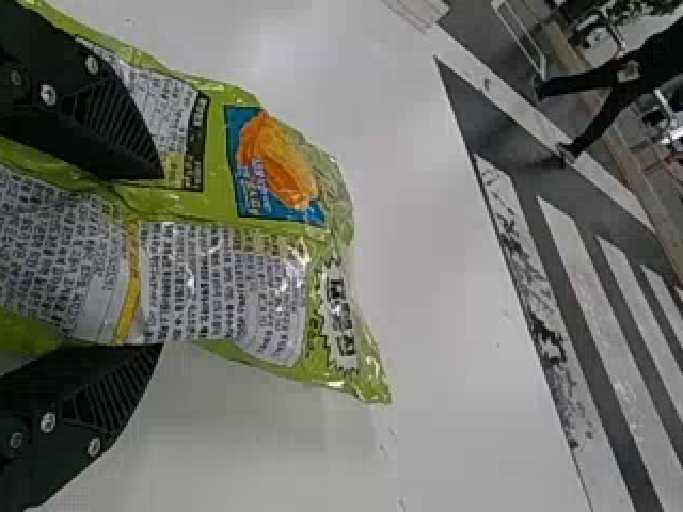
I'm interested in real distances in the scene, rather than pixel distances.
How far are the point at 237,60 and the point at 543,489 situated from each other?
37.8 cm

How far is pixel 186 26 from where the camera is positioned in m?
0.307

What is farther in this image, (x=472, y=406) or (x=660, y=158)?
(x=660, y=158)

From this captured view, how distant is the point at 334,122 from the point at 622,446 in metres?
2.596

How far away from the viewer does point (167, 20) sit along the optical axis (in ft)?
0.972

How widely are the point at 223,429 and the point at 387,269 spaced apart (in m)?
0.173

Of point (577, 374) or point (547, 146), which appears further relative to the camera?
point (547, 146)

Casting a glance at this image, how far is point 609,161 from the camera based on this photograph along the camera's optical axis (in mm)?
5816

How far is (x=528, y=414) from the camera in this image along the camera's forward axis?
371 millimetres

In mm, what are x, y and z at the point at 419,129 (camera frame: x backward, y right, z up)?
(-487, 80, 132)

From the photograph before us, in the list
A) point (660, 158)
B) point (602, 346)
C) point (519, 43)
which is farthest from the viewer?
point (660, 158)

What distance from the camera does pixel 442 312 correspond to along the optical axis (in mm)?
359

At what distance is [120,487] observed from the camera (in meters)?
0.163

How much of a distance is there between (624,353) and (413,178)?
315.3cm

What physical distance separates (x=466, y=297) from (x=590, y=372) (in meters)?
2.467

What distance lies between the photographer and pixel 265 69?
34.7cm

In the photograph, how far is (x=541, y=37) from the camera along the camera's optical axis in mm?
6844

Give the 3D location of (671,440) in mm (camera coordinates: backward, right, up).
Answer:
(-2825, 1917, -1078)

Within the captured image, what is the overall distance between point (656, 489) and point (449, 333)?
8.928 feet

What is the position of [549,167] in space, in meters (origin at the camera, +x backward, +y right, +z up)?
(-3.813, 1.657, 0.711)

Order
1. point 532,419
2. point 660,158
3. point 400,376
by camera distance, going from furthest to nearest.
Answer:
point 660,158, point 532,419, point 400,376

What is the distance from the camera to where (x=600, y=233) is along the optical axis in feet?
12.995

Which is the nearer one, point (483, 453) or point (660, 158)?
point (483, 453)
